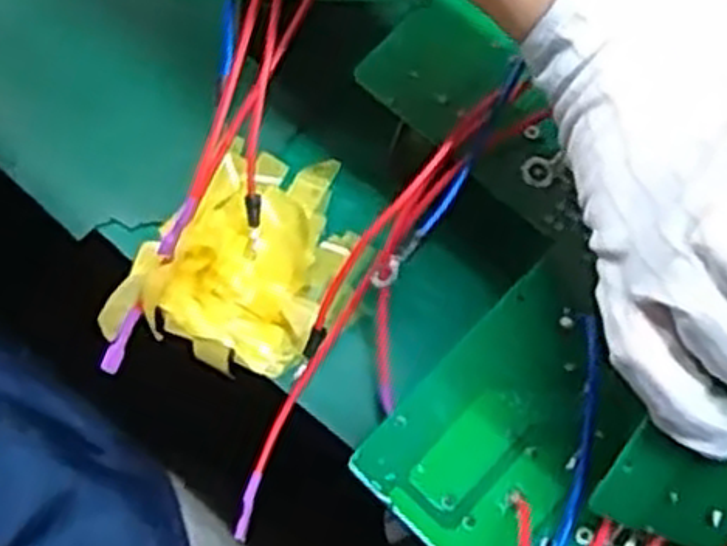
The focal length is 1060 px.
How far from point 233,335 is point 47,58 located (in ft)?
0.539

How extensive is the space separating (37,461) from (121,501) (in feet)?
0.186

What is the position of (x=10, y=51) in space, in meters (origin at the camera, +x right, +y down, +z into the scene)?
(-0.168, -0.105, 0.486)

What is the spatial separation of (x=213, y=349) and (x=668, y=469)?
193mm

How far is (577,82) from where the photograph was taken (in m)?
0.350

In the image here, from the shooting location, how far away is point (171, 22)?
0.509m

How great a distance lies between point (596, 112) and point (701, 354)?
8.2cm

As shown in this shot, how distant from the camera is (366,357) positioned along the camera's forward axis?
468mm

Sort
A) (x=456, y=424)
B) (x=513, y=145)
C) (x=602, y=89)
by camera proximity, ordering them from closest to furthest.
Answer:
(x=602, y=89)
(x=456, y=424)
(x=513, y=145)

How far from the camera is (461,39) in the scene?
0.465 m

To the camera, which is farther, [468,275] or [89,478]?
[89,478]

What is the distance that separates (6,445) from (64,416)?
0.200 ft

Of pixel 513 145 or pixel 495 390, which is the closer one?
pixel 495 390

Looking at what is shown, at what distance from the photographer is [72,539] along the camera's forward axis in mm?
612

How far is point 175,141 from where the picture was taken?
49.3 centimetres

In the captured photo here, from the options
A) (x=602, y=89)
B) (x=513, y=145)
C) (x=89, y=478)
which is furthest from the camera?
(x=89, y=478)

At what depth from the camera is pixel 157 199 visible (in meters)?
0.479

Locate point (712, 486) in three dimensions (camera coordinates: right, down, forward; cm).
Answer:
(11.0, 6.8, 35.7)

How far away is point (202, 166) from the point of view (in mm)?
450

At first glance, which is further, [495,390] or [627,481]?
[495,390]

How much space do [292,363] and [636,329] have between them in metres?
0.176

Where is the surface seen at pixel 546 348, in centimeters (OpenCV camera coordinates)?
(7.0, 2.9, 42.6)

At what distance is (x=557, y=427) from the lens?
41.6 cm
